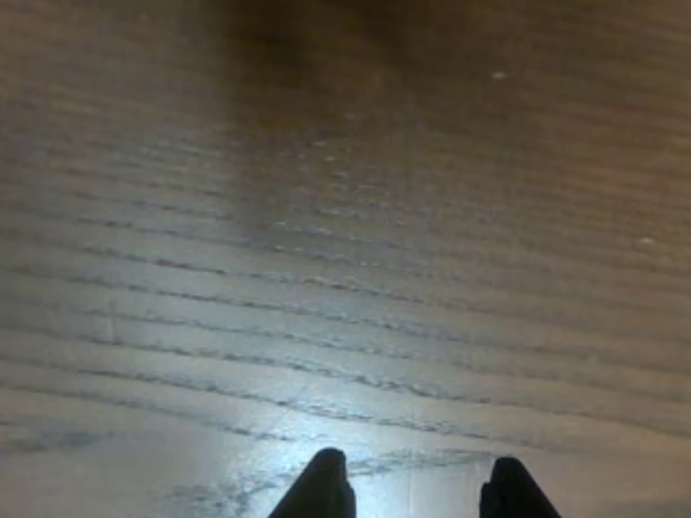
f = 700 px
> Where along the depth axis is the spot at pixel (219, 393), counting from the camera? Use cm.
18.0 centimeters.
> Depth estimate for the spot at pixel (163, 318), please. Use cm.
17.5 centimeters.
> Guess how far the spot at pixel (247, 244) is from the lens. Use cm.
17.1 centimeters.
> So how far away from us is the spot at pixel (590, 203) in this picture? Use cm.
17.3 centimeters.
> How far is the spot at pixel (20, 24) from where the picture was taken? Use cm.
15.8 centimeters.
